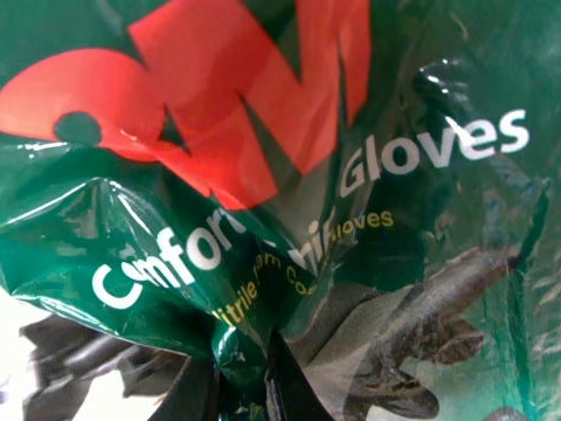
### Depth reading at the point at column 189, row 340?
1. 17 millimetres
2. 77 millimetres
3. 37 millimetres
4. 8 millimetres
2

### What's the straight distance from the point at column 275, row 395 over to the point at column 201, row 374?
14 millimetres

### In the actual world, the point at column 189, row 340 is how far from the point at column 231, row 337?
13 millimetres

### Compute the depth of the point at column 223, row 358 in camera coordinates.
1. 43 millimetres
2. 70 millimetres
2

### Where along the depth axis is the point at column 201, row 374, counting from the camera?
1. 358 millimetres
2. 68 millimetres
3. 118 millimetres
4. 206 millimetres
2

